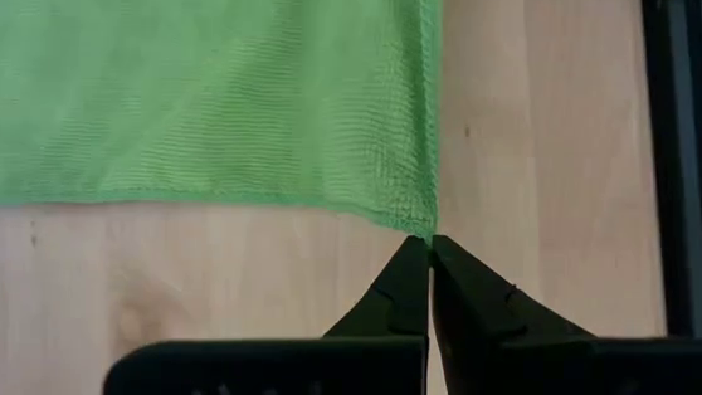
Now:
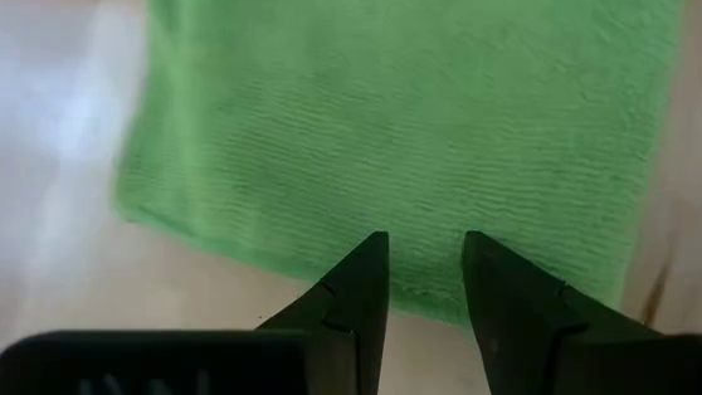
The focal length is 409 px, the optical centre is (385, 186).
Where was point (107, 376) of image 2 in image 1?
on the gripper
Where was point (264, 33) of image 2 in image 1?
out of view
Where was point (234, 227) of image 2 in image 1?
out of view
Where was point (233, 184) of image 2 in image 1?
out of view
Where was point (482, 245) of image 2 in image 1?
on the gripper
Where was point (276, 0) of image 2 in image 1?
out of view
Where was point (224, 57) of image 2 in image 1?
out of view
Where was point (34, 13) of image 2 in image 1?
out of view
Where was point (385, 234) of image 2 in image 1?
on the gripper
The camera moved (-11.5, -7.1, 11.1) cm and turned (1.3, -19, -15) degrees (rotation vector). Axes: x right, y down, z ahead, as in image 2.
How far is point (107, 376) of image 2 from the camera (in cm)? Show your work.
Match in image 1: it moves with the camera, so can't triangulate
Depth by eye: about 3.5 cm
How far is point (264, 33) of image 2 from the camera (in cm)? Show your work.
Match in image 1: out of view, so can't triangulate
Depth by eye: about 14.5 cm
